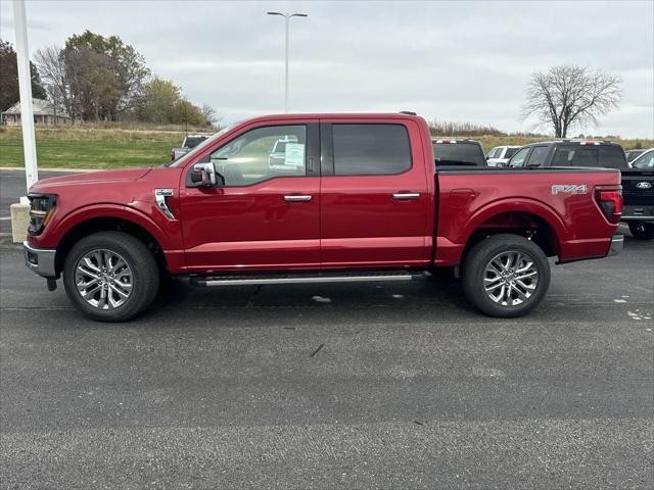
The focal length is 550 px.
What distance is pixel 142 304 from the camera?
205 inches

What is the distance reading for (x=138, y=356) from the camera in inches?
176

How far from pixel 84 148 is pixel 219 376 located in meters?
43.0

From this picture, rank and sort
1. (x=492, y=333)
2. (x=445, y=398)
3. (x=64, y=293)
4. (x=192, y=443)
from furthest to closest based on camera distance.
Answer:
(x=64, y=293) > (x=492, y=333) > (x=445, y=398) > (x=192, y=443)

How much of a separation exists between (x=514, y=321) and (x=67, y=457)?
405 centimetres

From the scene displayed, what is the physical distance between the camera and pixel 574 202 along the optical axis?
5352 millimetres

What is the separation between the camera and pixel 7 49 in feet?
231

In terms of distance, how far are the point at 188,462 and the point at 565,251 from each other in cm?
414

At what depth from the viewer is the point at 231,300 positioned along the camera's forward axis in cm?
610

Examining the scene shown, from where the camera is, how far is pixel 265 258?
5.20 m

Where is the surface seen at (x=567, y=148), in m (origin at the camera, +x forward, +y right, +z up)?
(10.41, 4.53, 1.82)

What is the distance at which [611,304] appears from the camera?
5.94 m

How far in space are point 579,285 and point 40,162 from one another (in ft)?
111

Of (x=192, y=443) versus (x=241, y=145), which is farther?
(x=241, y=145)

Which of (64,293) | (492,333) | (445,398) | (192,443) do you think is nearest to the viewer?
(192,443)

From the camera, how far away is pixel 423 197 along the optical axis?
5215mm

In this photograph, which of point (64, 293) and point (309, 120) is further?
point (64, 293)

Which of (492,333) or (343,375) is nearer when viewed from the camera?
(343,375)

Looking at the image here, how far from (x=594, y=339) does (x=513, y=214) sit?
1.45 m

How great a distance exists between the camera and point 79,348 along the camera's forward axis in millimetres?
4629

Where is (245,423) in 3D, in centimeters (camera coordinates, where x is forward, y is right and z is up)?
(338, -50, -109)

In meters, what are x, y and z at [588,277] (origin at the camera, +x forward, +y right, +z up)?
(7.25, 3.42, -0.42)

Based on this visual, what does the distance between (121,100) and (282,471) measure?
84.5m
